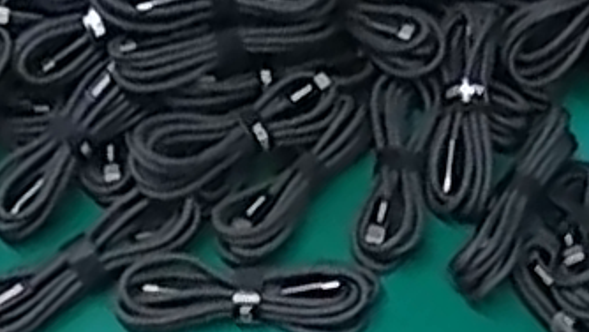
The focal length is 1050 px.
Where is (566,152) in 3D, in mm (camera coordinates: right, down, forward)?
(131, -7, 496)

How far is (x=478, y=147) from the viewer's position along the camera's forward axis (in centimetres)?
50.0

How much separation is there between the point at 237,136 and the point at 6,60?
0.124 metres

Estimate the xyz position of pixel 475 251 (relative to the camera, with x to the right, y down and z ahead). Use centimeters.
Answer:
(8.0, 3.8, 45.9)

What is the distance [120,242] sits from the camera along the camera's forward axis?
0.491m

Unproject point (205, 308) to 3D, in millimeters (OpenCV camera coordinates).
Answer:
(-39, 63, 467)

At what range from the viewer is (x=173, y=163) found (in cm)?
48.8

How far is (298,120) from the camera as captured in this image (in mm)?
513

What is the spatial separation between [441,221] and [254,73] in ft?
0.401

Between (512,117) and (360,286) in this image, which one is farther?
(512,117)

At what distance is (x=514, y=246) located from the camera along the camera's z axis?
45.5 cm

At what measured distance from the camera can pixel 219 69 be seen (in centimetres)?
52.8

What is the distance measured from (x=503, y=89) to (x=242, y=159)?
138 millimetres

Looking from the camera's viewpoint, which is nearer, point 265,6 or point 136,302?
point 136,302

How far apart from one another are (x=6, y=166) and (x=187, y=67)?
99 mm

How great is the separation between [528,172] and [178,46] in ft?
0.589

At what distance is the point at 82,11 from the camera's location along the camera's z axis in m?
0.532

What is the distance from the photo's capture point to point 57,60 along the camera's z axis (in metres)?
0.537

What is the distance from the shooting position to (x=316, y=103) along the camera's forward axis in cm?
51.7

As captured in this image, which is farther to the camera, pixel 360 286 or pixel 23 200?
pixel 23 200

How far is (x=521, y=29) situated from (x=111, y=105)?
0.682ft
